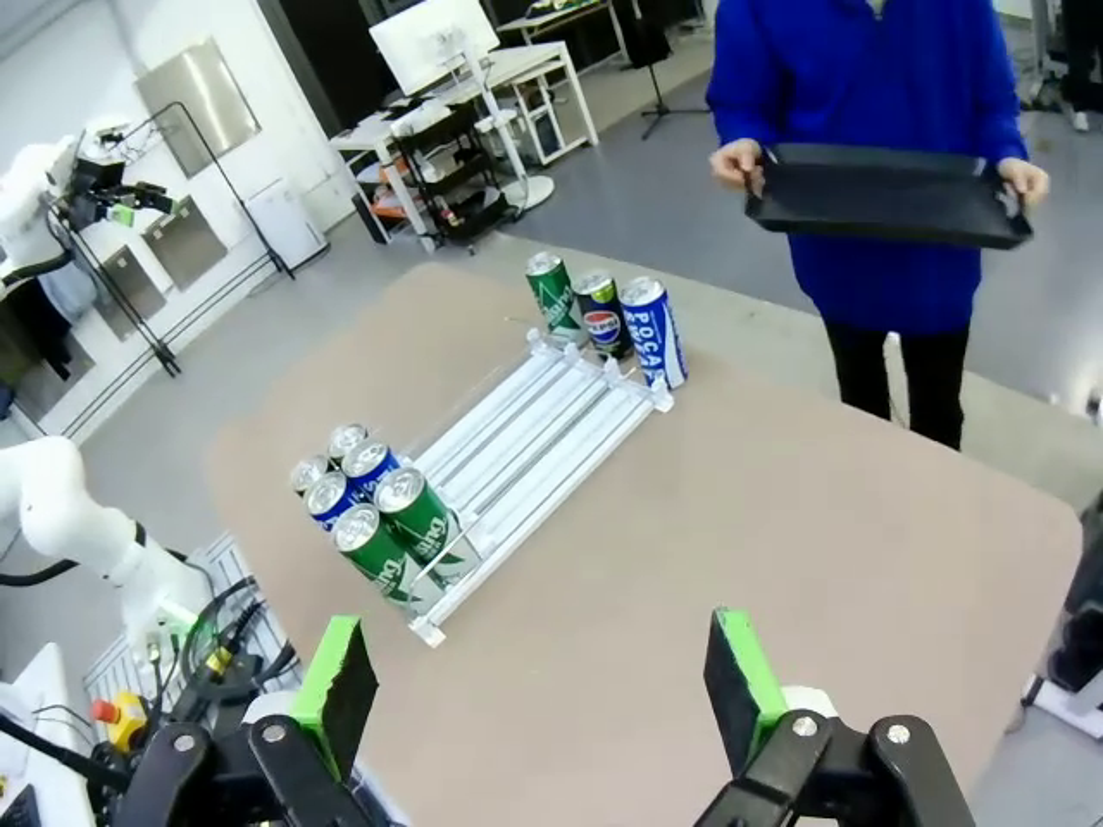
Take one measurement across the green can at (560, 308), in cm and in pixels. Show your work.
Physical span ≈ 12.8 cm
Endpoints: (538, 253), (573, 341)
Span in pixels = √((573 - 538)² + (341 - 253)²) = 95 px
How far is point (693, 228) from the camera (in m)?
2.626
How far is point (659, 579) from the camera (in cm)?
56.4
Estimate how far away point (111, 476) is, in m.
3.030
